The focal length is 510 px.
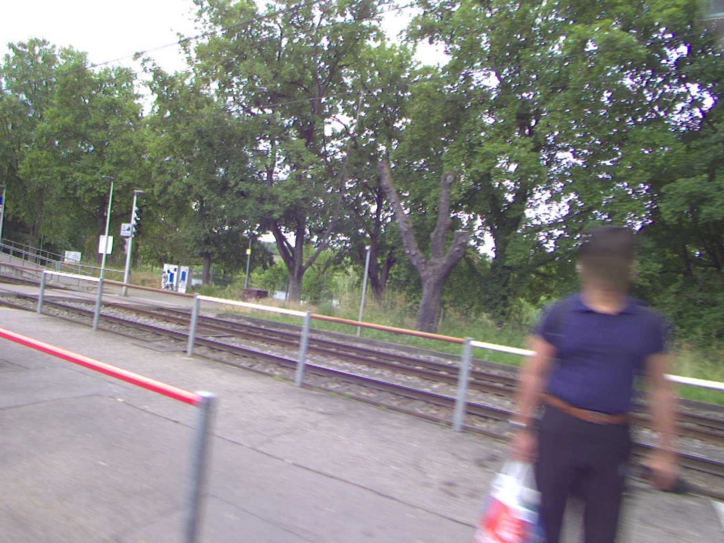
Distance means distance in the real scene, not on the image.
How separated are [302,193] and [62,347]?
1241 centimetres

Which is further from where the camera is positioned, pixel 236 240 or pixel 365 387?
pixel 236 240

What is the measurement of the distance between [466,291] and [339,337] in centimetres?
852

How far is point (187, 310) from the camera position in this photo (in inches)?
685

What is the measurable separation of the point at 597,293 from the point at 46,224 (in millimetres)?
38896

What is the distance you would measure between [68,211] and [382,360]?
92.5 feet

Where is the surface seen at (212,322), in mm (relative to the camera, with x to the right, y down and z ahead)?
(-4692, 1550, 15746)

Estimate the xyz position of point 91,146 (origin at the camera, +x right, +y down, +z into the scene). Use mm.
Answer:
(-15305, -6833, 28202)

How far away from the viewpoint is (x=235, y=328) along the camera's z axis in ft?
49.8

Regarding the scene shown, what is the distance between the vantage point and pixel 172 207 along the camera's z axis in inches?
1097

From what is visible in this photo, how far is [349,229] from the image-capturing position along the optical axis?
26.5 m

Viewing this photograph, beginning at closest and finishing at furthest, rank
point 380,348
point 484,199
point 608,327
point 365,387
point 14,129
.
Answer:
point 608,327 < point 365,387 < point 380,348 < point 484,199 < point 14,129

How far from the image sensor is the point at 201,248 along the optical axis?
26.1 metres

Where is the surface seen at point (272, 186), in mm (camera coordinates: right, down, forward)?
(-3605, -3240, 20342)

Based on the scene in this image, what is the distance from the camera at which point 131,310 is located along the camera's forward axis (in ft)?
51.1

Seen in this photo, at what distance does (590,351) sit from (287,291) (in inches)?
841

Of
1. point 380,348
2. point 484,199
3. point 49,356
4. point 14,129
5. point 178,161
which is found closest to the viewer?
point 49,356

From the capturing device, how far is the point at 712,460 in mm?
6179

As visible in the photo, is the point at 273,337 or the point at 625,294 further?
the point at 273,337

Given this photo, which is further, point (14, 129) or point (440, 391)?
point (14, 129)

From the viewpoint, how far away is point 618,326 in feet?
7.43

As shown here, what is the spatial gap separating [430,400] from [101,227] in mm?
28286

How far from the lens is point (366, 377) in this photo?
9339 millimetres
